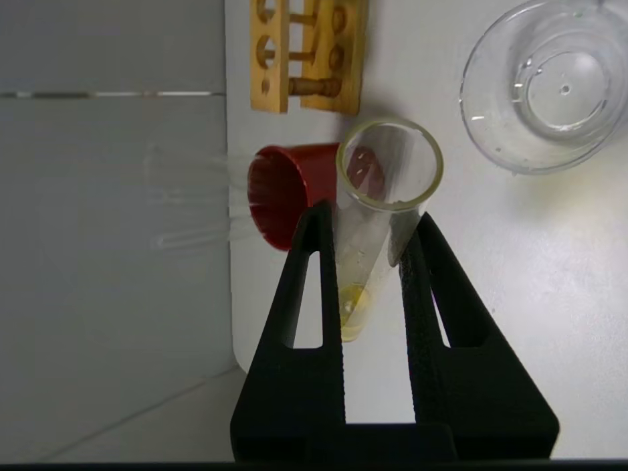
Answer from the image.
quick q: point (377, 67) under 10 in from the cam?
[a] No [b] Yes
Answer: [a]
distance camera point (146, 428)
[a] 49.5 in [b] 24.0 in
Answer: [b]
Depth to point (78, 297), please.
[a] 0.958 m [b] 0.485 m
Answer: [b]
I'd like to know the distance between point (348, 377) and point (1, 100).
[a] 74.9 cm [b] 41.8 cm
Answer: [b]
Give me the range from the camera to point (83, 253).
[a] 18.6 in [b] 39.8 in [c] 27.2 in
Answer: [a]
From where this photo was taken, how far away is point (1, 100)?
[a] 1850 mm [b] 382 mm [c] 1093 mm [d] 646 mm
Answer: [b]
